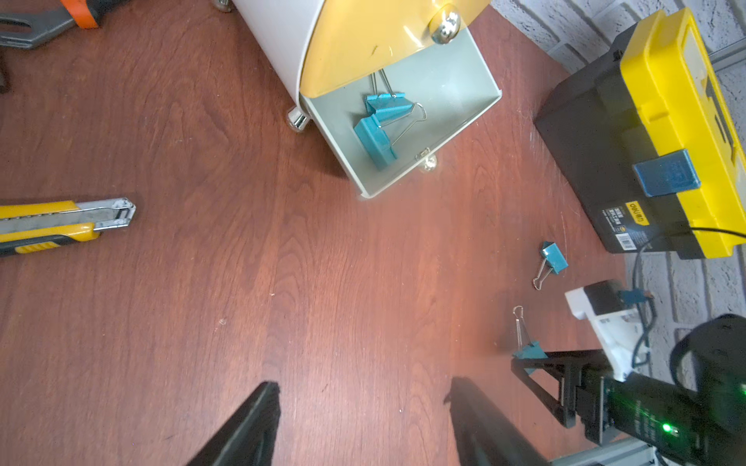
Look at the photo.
The utility knife at pixel 61,225 lies to the gripper's left.
The along-axis distance from the fingertips to the utility knife at pixel 61,225 works out to 10 cm.
